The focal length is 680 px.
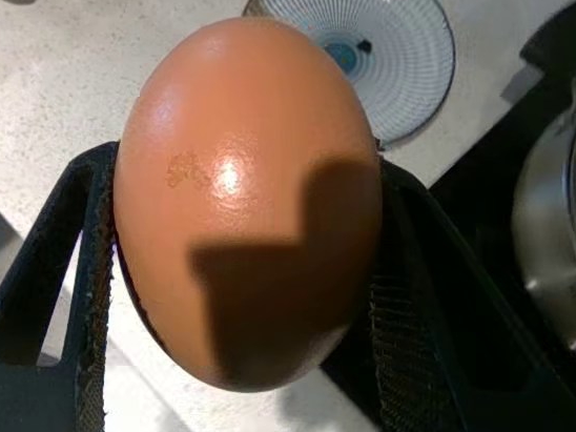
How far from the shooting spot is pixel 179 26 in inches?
22.65

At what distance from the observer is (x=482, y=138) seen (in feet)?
1.89

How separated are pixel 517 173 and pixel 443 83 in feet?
0.30

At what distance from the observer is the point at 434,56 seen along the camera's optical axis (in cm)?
57.0

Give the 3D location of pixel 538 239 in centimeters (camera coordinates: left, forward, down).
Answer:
(-16.0, 47.3, 1.5)

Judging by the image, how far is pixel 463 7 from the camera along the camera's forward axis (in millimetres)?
612

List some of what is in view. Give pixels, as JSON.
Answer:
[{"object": "pinkish-brown egg", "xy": [248, 194]}]

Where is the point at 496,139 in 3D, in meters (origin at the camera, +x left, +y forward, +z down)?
(-0.164, 0.578, -0.062)

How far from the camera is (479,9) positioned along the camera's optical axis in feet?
2.01

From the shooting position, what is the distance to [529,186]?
0.49 m

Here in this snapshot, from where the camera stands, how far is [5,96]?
54.1cm

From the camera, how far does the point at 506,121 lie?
58.4 cm
